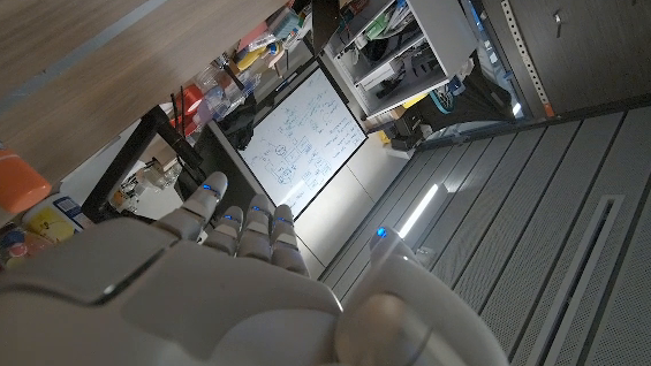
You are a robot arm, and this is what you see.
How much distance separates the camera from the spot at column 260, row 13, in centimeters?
54cm
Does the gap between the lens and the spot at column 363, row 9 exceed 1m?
Yes
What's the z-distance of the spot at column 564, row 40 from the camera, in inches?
72in
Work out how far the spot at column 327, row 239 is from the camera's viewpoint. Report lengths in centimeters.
259cm
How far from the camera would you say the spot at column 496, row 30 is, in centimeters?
204cm
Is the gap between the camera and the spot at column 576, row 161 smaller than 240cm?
Yes
